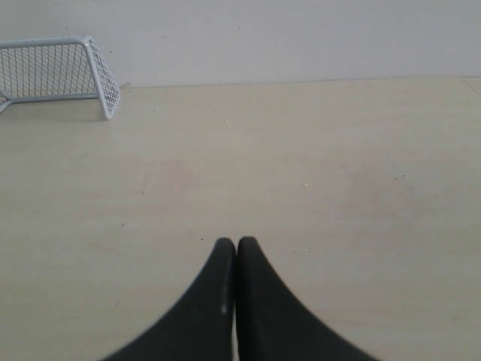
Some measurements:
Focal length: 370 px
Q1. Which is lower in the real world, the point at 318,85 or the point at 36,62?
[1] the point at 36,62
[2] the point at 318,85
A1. 2

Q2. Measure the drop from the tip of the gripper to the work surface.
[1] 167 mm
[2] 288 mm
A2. 1

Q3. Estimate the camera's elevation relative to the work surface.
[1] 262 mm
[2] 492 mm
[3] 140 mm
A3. 1

